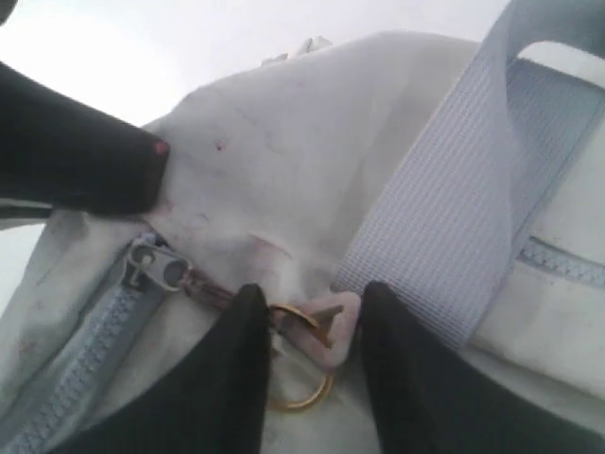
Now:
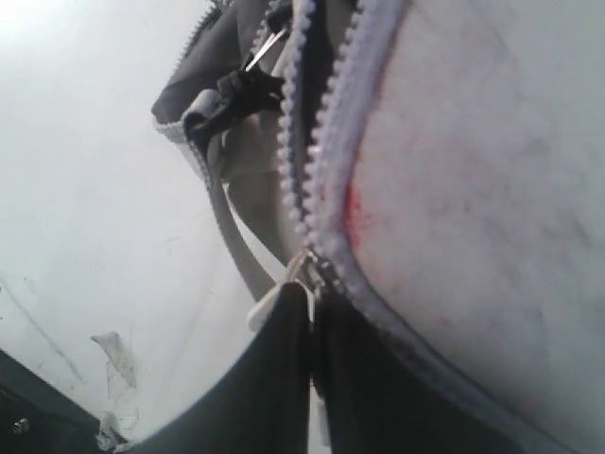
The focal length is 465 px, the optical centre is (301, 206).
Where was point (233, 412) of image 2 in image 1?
on the gripper
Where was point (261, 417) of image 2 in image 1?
on the gripper
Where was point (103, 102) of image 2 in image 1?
out of view
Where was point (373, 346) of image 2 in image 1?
on the gripper
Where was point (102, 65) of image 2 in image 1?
out of view
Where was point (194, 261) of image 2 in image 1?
out of view
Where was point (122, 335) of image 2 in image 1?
out of view
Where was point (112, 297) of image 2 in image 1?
out of view
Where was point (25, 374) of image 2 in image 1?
out of view
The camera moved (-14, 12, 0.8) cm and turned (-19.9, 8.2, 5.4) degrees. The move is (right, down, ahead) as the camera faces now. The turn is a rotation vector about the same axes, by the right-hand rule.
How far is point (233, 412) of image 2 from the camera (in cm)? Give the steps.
Match in image 1: it moves with the camera, so can't triangulate
Estimated depth: about 6.6 cm
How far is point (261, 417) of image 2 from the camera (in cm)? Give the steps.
Match in image 1: it moves with the camera, so can't triangulate
Estimated depth: about 6.5 cm
